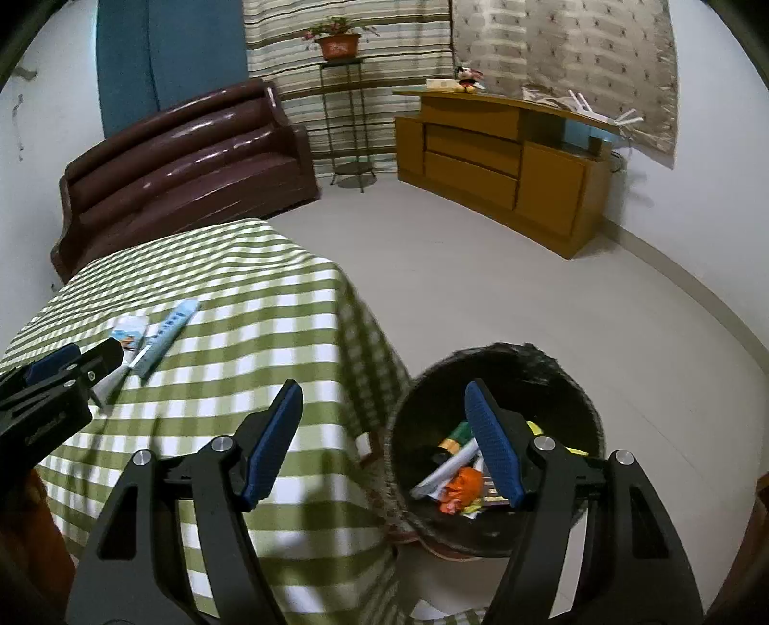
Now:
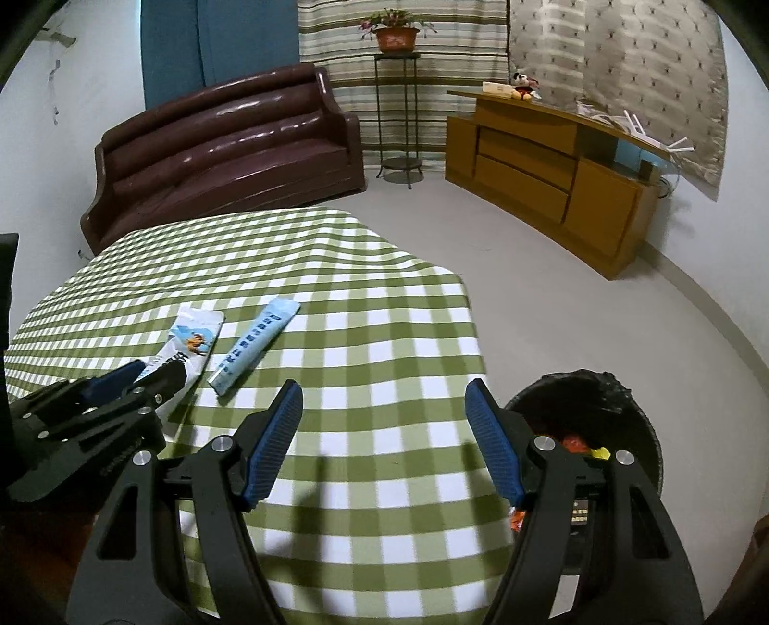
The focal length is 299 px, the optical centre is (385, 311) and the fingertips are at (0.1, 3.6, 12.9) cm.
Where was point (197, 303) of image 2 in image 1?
[133, 312]
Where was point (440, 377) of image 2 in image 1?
[291, 348]
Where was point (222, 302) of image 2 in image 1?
[150, 309]
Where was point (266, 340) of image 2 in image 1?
[173, 333]
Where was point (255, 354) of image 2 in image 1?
[165, 344]
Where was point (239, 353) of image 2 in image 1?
[152, 344]
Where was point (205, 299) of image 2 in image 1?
[139, 308]
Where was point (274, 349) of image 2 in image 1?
[179, 339]
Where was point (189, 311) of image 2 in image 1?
[126, 319]
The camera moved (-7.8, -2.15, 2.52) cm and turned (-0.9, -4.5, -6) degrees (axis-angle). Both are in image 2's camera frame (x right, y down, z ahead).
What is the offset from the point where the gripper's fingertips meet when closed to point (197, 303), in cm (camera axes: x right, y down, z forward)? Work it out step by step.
Match in image 1: (133, 312)
Lens distortion: too large to triangulate
Depth by eye ~ 21.8 cm
Right of the camera ~ -16.0 cm
Down from the camera ~ -0.7 cm
Offset = (right, down, depth) - fingertips = (-16.0, -0.7, 21.8) - (0.1, 3.6, 12.9) = (-16.1, -4.3, 8.9) cm
If I closed now, would that point be between the fingertips? no
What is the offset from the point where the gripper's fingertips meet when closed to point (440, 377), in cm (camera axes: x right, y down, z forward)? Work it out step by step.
Match in image 1: (291, 348)
Lens distortion: small
With the camera's turn undone = (291, 348) rotated by (0.9, 4.5, 6) degrees = (313, 334)
Shift in x = 313 - 440 = -127 px
Pixels from centre = 313 - 385 = -72 px
Depth = (focal length * move right - pixels from centre * move ahead) / shift = (299 * (-7.8) - (-72) * 2.52) / (-127) = (-2332.2 - (-181.44)) / (-127) = -2150.76 / (-127) = 16.9 cm
Right of the camera ~ 3.2 cm
Down from the camera ~ 3.9 cm
Offset = (right, down, depth) - fingertips = (3.2, 3.9, 16.9) - (0.1, 3.6, 12.9) = (3.1, 0.3, 4.0) cm
If I closed now, would that point be between the fingertips? no
